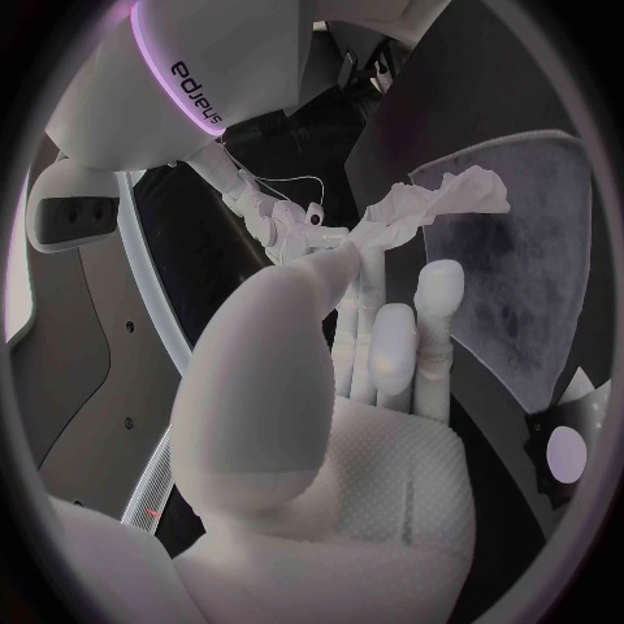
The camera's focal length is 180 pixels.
Between the surface at x=393, y=142 and the surface at x=312, y=163, which is further from where the shot was taken? Answer: the surface at x=312, y=163
Is the camera closer to the surface at x=458, y=233 than to the surface at x=289, y=137? Answer: yep
Give me the range from the camera to the surface at x=291, y=163. Give it in centimetres. Answer: 105.0 cm
What is the depth value of the surface at x=248, y=161? Give it in centimetres. Answer: 103.2 cm
